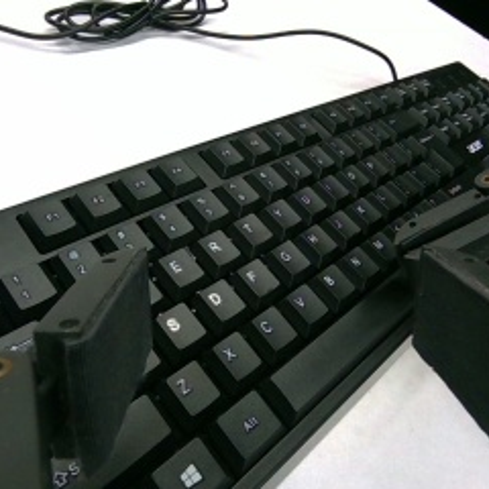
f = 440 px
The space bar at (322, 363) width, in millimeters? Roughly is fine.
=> 16
